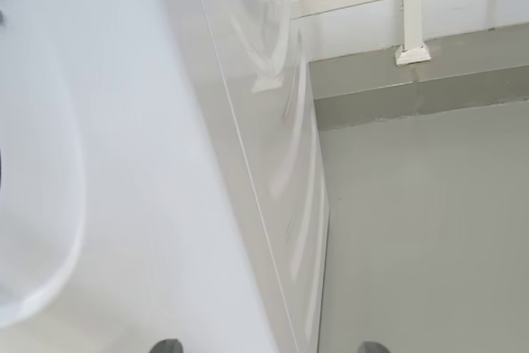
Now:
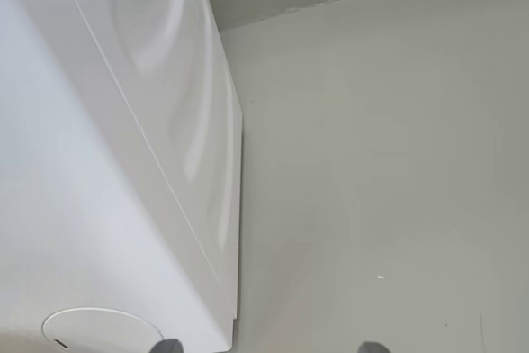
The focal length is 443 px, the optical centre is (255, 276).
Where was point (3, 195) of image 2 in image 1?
[155, 286]
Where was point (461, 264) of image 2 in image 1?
out of view
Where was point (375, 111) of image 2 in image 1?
[456, 223]
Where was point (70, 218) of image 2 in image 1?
[202, 309]
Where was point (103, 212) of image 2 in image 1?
[230, 308]
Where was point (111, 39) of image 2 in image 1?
[260, 174]
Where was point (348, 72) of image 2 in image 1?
[431, 183]
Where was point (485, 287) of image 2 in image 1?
out of view
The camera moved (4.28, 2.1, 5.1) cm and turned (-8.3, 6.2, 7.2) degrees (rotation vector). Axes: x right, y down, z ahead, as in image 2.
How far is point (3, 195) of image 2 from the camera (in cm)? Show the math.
Same point in image 1: (155, 286)
Lens distortion: small
Without the rotation = (155, 286) rotated by (8.3, -6.2, -7.2) degrees = (101, 237)
Disparity in x = 101 - 3 = 98 px
Pixels from centre = 101 - 255 = -154 px
Depth = (focal length · move right - pixels from centre · move ahead) / disparity = (443 · 4.28 - (-154) · 5.1) / 98 = (1896.04 - (-785.4)) / 98 = 2681.44 / 98 = 27.4 cm
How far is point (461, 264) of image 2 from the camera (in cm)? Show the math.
Same point in image 1: out of view, so can't triangulate
Depth by eye ≈ 44.5 cm
